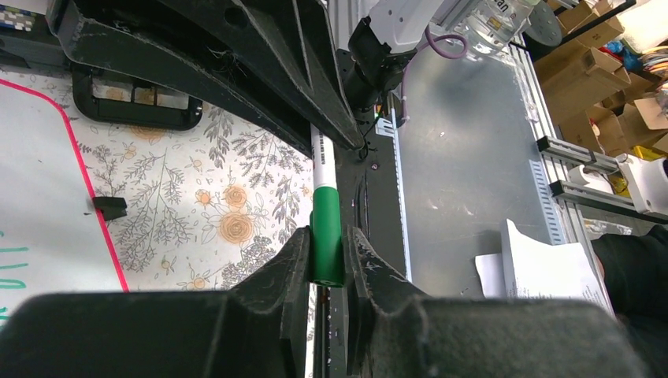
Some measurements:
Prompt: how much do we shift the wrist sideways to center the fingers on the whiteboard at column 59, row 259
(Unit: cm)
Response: 23.2 centimeters left

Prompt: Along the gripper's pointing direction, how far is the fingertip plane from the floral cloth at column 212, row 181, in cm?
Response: 20.7 centimeters

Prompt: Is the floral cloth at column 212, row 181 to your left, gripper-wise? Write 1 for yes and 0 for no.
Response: 1

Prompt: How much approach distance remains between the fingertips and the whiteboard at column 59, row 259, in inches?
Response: 2.2 inches

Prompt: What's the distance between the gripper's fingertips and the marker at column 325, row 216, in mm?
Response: 19 millimeters

